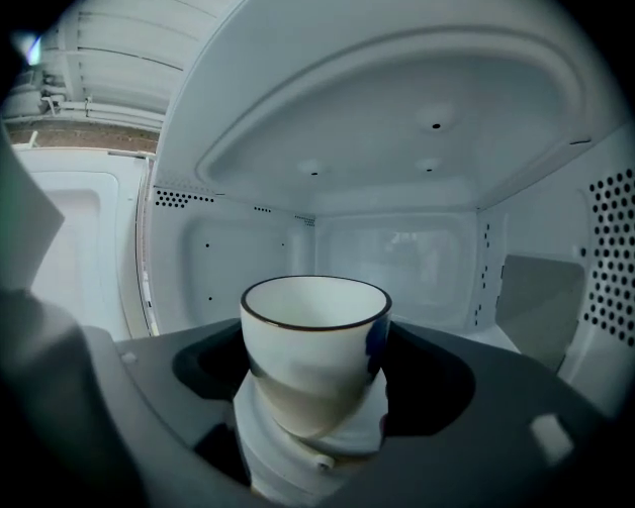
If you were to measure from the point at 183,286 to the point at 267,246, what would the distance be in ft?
0.396

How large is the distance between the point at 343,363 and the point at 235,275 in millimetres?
171

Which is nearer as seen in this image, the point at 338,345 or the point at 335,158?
the point at 338,345

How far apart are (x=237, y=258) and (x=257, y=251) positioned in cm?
3.1

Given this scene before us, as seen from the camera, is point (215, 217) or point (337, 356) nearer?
point (337, 356)

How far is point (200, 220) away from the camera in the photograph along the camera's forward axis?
13.5cm

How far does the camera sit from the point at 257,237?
20.2 centimetres

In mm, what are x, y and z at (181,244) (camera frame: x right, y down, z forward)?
(-134, -8, 122)

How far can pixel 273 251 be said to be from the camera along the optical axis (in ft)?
0.755

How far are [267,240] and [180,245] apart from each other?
115mm

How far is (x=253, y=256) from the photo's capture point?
0.201 m

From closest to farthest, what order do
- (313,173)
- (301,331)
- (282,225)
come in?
1. (301,331)
2. (313,173)
3. (282,225)

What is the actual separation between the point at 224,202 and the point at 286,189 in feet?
0.238

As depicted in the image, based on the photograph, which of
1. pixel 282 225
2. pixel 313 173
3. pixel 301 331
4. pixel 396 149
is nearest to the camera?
pixel 301 331

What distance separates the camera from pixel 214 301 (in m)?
0.160

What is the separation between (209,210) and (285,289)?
12.5 centimetres

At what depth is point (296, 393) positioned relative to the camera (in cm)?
5.7

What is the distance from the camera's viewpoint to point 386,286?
0.821 ft

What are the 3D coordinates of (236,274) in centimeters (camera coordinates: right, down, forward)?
(-10.4, 2.6, 18.2)

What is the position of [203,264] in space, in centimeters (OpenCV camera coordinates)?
(-12.5, 1.2, 14.6)

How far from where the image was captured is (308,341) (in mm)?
55

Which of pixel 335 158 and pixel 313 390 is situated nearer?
pixel 313 390

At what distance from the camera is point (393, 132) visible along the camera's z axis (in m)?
0.077
